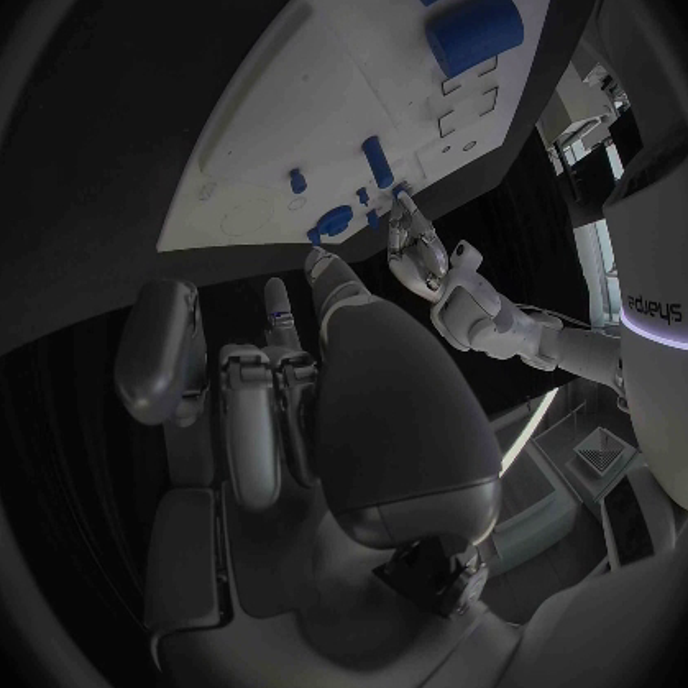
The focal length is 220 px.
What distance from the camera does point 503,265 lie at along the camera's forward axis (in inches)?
49.64

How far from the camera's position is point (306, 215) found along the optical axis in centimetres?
28.0

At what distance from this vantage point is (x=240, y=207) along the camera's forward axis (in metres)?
0.188

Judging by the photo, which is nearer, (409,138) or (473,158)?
(409,138)

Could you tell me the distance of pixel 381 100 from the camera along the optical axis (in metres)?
0.135

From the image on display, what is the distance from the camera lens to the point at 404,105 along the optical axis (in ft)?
0.482

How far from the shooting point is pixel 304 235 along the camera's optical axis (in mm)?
343

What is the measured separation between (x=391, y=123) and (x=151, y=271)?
291 millimetres

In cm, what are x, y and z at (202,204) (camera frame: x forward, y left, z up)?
(15.2, 12.3, 9.7)

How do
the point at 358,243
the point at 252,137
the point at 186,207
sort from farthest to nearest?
the point at 358,243 → the point at 186,207 → the point at 252,137

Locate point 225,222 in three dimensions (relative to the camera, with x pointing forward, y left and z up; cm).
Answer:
(19.6, 12.4, 10.1)

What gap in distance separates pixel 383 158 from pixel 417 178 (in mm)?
186

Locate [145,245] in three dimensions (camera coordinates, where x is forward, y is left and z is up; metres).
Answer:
(0.154, 0.197, 0.075)

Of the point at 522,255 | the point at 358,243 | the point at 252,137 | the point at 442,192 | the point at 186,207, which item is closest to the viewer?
the point at 252,137

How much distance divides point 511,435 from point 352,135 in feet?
7.601

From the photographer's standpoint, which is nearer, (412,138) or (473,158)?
(412,138)

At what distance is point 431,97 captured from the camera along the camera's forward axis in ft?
0.463

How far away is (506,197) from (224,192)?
1631 millimetres

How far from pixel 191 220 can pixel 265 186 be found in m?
0.078

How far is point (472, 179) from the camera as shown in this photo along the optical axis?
16.62 inches

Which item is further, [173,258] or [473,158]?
[473,158]

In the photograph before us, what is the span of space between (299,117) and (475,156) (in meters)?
0.344

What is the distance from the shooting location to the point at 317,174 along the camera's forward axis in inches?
7.10
